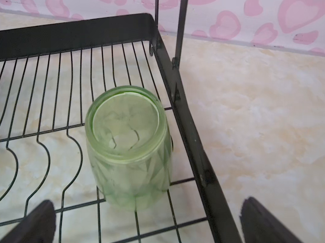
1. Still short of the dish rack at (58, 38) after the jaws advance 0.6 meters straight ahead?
No.
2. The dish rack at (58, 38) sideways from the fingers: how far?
Left 5.7 inches.
